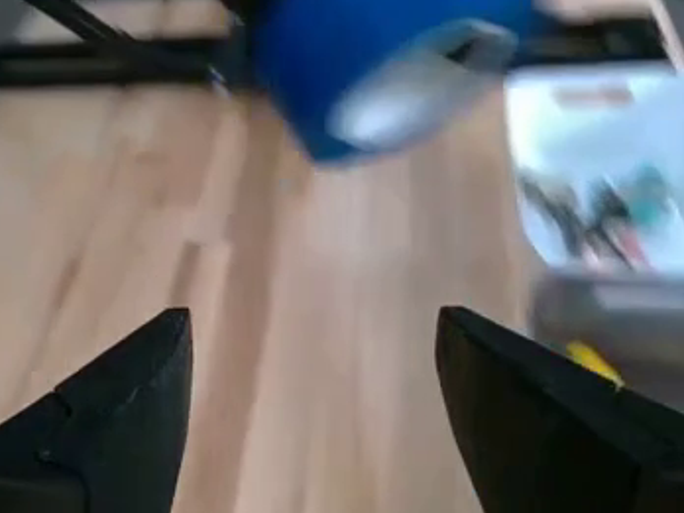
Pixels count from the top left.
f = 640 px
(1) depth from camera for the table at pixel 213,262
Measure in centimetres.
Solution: It's roughly 52.2 cm from the lens.
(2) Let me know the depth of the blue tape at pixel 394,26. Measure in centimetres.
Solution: The camera is 11.5 cm from the blue tape at pixel 394,26.
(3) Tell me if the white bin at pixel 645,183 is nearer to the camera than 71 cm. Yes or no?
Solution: Yes
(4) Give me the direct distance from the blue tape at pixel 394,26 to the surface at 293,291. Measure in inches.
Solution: Looks like 15.5 in.
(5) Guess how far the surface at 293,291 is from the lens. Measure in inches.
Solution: Estimated at 19.7 in.
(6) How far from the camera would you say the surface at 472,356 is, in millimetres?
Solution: Maybe 94 mm.
